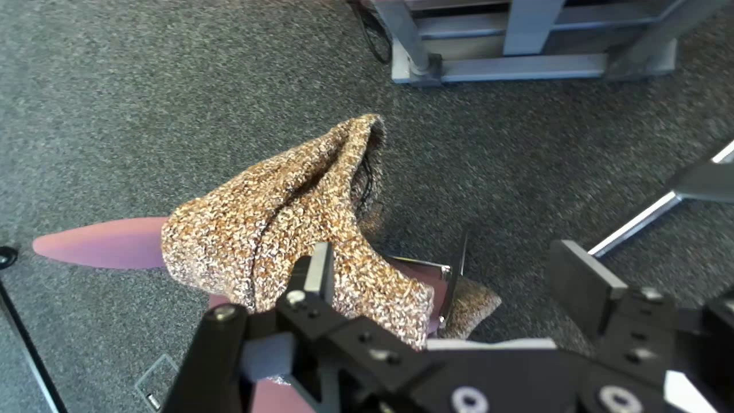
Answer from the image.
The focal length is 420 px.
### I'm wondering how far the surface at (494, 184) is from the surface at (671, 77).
44.9 cm

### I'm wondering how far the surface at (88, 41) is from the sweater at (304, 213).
149.8 cm

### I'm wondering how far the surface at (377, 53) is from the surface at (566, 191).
59.6 cm

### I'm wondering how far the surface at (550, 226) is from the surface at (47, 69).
173.1 cm

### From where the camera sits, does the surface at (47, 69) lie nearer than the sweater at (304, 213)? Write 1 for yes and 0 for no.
0

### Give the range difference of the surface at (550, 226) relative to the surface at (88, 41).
-37.9 cm

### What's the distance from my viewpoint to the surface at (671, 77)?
94.8 cm

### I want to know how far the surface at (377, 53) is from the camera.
111.2 cm

